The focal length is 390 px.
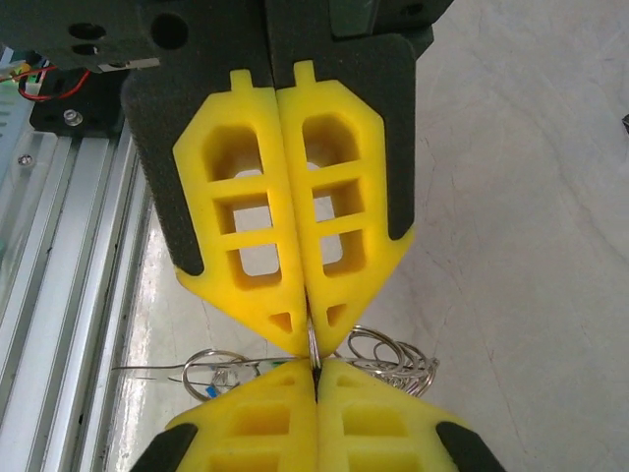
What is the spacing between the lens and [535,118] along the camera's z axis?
14.50 inches

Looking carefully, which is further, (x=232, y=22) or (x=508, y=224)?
(x=508, y=224)

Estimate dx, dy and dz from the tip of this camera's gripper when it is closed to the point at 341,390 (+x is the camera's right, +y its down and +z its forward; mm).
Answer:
(5, -5, -18)

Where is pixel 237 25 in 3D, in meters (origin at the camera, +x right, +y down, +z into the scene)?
(-0.013, -0.037, 0.067)

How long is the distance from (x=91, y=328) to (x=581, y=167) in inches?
16.75

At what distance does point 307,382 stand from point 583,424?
28.1 centimetres

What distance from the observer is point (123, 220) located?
29.4 centimetres

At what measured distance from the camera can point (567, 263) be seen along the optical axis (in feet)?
1.018

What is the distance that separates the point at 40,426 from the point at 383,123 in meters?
0.278

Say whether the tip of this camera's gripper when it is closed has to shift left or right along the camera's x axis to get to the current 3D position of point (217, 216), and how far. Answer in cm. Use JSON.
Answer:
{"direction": "left", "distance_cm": 2.0}

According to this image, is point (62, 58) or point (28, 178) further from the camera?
point (28, 178)

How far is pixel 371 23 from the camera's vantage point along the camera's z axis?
0.228 feet

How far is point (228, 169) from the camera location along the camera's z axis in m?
0.086

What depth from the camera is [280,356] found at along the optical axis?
264mm

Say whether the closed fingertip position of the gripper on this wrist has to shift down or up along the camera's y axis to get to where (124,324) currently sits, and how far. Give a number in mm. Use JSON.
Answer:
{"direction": "down", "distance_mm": 25}

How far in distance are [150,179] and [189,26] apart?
28 mm

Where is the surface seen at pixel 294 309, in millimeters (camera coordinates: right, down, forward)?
(-3, 16, 86)

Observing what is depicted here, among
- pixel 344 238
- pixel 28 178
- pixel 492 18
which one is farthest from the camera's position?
pixel 492 18

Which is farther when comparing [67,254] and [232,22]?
[67,254]

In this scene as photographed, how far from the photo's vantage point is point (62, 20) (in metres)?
0.069

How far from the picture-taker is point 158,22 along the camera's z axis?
6.6 centimetres

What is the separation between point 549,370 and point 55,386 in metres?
0.337

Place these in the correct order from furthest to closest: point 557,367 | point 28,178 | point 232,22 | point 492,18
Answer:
point 492,18 → point 28,178 → point 557,367 → point 232,22

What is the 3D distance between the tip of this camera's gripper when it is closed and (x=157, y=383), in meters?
0.197

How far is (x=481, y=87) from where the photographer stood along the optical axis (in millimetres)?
378

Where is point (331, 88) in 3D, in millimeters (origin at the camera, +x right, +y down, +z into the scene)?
(4, -28, 72)

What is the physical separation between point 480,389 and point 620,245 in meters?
0.182
